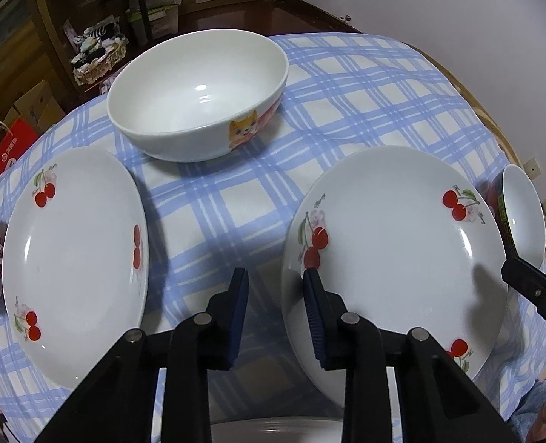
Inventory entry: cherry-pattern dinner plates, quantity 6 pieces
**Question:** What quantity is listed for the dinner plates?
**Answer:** 6 pieces

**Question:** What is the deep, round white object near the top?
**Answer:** A bowl

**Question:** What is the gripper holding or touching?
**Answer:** The gripper on the right appears to be touching the edge of a white plate with cherries on it.

**Question:** Estimate the true distance between the spot at pixel <244, 130> and the white cherry plate at pixel <392, 255>.
**Answer:** I'd say 5.0 in.

**Question:** Compute the depth of the white cherry plate at pixel <392, 255> in camera coordinates.
**Answer:** About 5.8 in from the camera.

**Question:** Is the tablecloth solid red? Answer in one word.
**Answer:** No

